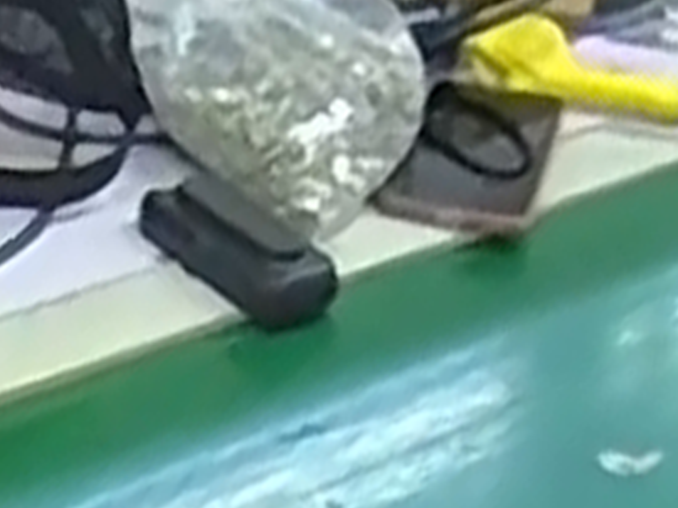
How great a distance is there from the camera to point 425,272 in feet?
3.17

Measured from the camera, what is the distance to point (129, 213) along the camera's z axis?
949 mm

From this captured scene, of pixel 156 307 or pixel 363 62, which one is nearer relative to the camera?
pixel 156 307

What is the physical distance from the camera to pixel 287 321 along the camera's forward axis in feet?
3.01

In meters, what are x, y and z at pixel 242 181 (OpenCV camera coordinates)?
(-0.048, -0.036, 0.976)

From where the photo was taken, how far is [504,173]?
1134 millimetres

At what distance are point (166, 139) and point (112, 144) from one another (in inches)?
1.20

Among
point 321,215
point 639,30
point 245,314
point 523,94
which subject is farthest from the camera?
point 639,30

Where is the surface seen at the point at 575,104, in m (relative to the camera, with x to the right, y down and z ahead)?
(0.135, -0.086, 1.146)

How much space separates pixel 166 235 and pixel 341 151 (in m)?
0.11

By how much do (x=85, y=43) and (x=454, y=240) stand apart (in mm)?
218

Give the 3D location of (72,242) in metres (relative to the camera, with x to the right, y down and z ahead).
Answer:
(-0.126, -0.005, 0.924)

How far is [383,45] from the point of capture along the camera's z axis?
102.4 cm

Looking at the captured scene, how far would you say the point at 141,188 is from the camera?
964 mm

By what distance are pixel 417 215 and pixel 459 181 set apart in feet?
0.47

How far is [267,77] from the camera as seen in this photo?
101.9cm

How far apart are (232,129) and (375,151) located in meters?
0.07

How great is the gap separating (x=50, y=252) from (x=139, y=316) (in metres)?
0.06

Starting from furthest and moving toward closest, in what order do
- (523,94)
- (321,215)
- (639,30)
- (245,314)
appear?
(639,30) → (523,94) → (321,215) → (245,314)

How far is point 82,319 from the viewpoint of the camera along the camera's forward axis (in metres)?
0.87

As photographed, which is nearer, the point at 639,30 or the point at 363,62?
the point at 363,62

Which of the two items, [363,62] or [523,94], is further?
[523,94]

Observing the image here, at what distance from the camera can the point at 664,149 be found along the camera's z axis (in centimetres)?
115.4
